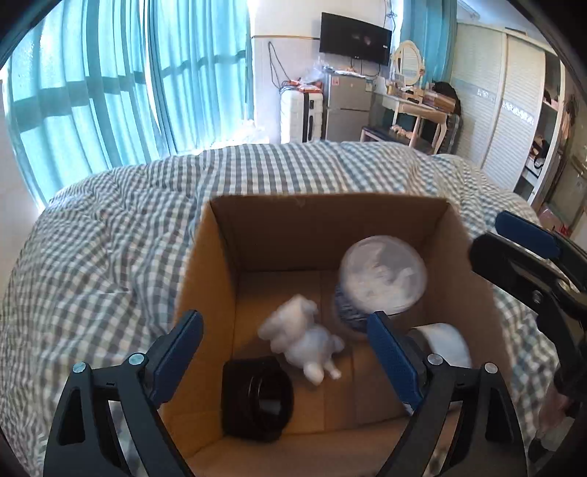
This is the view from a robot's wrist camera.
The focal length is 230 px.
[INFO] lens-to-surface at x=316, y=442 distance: 12.9 centimeters
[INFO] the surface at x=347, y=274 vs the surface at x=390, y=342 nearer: the surface at x=390, y=342
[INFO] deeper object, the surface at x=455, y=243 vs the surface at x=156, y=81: the surface at x=156, y=81
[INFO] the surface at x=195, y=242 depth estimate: 14.3 centimeters
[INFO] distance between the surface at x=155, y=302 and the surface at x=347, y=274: 19.0 centimeters
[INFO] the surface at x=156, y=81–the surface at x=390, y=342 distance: 227.0 centimeters
